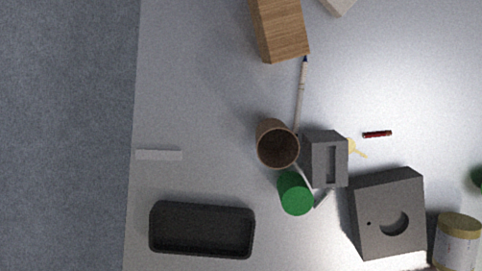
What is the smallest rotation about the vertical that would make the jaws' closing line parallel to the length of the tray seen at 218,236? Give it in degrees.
6
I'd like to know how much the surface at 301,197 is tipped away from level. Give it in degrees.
0
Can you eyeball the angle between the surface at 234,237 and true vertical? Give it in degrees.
90
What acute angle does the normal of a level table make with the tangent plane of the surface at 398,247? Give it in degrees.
90
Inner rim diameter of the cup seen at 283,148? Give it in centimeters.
5.4
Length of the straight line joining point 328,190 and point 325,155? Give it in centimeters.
10.1
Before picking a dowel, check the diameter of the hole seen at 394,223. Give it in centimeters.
4.7
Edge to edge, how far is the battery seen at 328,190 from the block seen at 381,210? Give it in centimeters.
2.0
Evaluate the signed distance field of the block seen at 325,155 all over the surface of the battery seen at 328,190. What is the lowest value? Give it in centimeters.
2.7
